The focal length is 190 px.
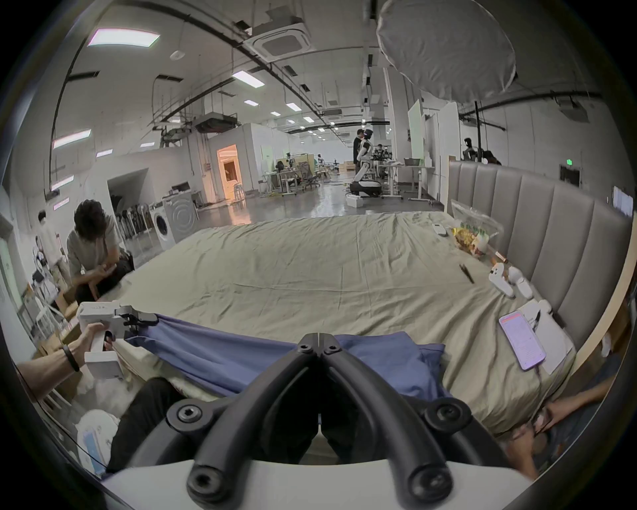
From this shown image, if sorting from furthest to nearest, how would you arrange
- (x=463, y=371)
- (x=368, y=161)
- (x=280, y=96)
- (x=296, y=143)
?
(x=296, y=143), (x=280, y=96), (x=368, y=161), (x=463, y=371)

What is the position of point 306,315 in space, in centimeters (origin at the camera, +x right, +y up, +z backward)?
(-3.0, -14.8, -44.6)

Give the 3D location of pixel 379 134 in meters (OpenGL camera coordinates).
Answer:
(2.254, 4.470, -5.864)

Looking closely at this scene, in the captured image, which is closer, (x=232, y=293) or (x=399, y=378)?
(x=399, y=378)

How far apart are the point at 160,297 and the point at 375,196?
406.2 cm

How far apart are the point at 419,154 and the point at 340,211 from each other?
2142 mm

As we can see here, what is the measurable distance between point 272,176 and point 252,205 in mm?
2156

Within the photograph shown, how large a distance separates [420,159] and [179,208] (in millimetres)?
4373

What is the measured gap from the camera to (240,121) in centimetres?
596.2

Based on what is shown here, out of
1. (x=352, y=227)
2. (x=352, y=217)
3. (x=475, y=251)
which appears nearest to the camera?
(x=475, y=251)

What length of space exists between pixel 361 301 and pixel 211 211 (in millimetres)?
6413

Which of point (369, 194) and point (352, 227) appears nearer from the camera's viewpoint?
point (352, 227)

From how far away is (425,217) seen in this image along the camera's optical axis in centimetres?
98.8

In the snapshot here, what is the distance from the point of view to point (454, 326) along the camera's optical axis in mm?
334

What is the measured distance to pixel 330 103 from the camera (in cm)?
601.0

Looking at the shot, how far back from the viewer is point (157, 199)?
491.7cm

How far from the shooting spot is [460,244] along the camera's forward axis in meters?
0.60

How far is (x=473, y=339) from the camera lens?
0.28 metres

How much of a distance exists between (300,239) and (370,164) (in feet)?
11.96

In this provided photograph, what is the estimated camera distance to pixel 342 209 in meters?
3.35

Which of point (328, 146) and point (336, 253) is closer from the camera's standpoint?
point (336, 253)

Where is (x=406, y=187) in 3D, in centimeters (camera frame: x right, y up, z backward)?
(248.7, 193.4, -477.0)

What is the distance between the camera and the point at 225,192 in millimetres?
6783
